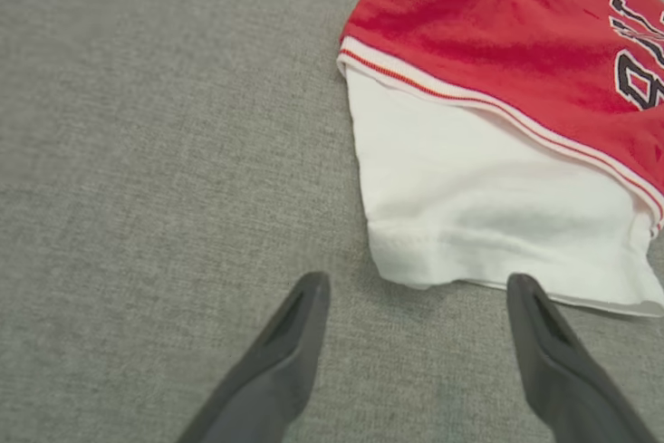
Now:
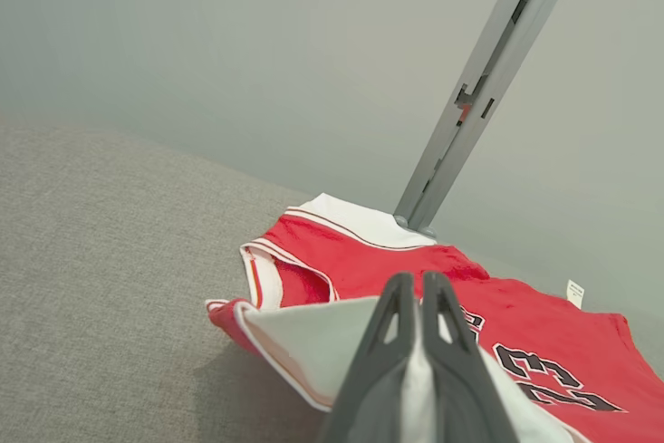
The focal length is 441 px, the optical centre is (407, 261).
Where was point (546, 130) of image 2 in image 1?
out of view
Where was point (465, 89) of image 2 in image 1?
out of view
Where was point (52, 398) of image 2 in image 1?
[24, 43]
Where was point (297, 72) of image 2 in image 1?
out of view
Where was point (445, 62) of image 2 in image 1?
out of view
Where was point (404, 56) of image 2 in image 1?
out of view
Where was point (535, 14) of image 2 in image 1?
out of view
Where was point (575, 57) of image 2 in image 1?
out of view
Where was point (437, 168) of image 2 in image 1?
out of view
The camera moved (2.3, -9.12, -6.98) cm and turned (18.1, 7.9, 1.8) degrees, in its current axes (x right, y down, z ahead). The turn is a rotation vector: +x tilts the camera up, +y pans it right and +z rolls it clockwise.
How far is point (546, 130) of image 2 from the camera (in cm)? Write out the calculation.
Match in image 1: out of view, so can't triangulate
Depth by eye ≈ 77.5 cm
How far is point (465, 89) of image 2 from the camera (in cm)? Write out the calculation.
Match in image 1: out of view, so can't triangulate
Depth by eye ≈ 71.7 cm
